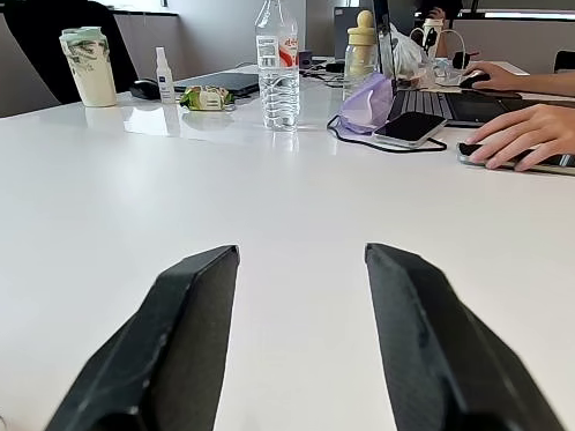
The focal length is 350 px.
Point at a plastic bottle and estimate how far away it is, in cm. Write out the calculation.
Position in the image: (276, 27)
Opposite edges: (257, 56), (295, 55)
Size in pixels = sqrt((295 - 257)^2 + (56 - 55)^2) = 38 px
True size: about 6.7 cm
Distance from the camera = focal length * true size / size in pixels = 350 * 6.7 / 38 = 61.7 cm
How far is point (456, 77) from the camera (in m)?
1.175
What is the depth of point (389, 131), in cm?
63.0
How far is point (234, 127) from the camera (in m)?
0.692
